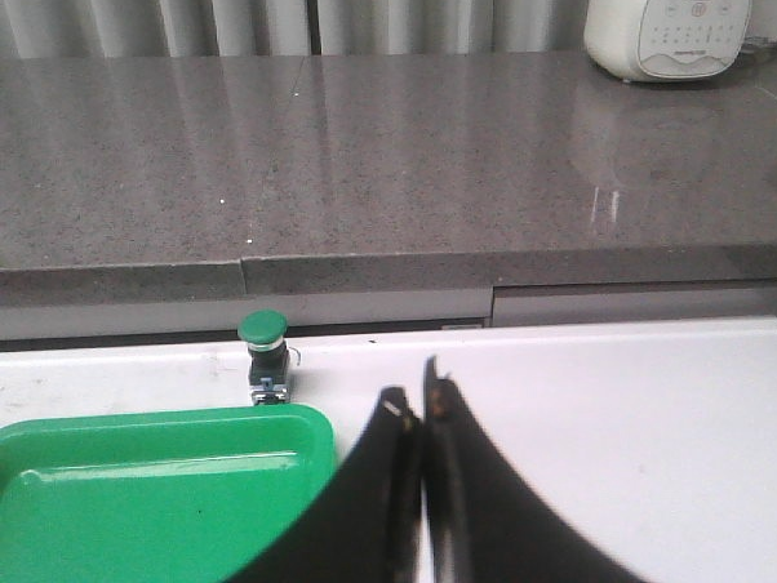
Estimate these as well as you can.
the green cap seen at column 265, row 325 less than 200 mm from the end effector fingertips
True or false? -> false
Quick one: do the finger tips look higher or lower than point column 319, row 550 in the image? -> higher
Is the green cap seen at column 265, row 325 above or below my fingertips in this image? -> above
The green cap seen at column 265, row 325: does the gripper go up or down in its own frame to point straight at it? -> down
